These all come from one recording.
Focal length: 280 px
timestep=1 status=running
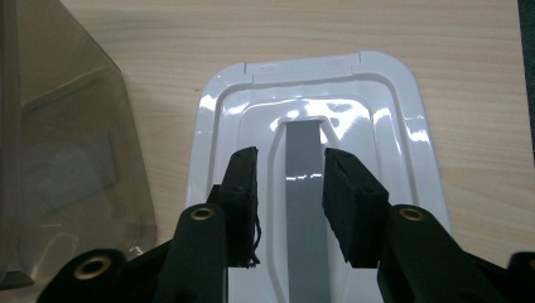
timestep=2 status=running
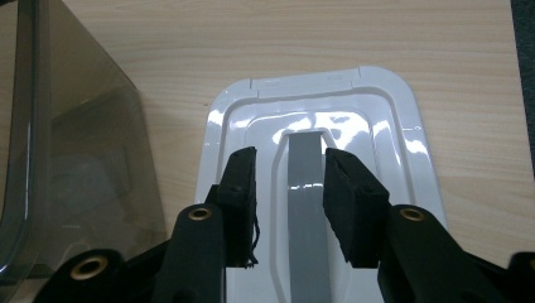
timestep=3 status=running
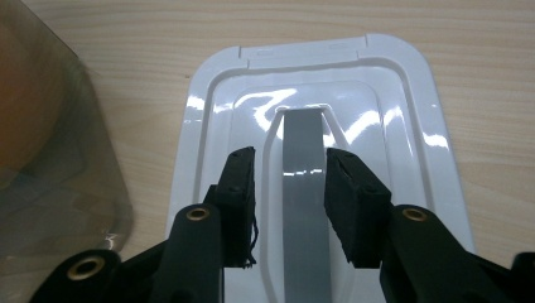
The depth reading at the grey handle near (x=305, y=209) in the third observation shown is 14.8 cm.
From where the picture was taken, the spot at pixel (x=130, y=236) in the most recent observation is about 18.1 cm away.
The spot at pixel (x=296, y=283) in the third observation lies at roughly 14.1 cm from the camera.
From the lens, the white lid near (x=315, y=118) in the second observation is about 22.2 cm away.
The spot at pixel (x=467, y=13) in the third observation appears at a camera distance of 19.9 cm.
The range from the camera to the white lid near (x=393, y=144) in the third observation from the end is 19.0 cm.
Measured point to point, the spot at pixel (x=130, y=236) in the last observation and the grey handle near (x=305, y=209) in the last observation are 11.9 cm apart.
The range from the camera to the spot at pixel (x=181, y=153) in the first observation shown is 22.2 cm.
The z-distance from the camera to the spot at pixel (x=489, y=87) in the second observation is 20.7 cm.
